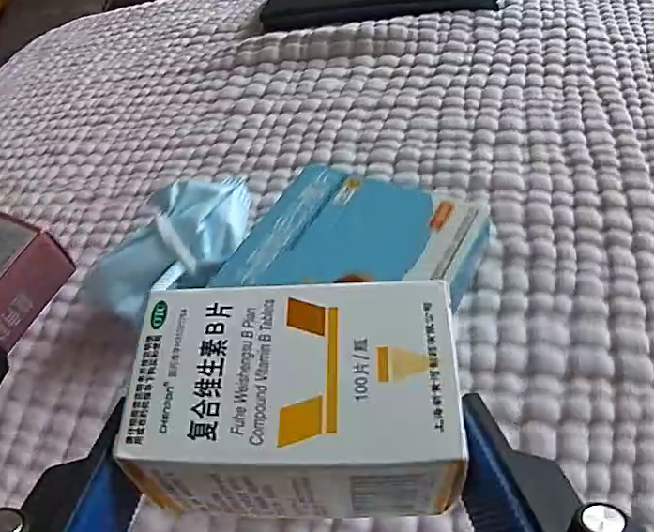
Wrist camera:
Depth-wise, pixel (194, 105) exceeds pixel (367, 371) by 233 millimeters.
From the viewpoint of this photo, the white box at (298, 390) is 96 millimeters away.
Straight-line distance, pixel (651, 288) to the white box at (298, 390): 162 millimeters.
The camera is separated from pixel (651, 288) by 195 millimeters.
Checking pixel (389, 461) against pixel (532, 354), the farther from the camera turns out to be pixel (532, 354).
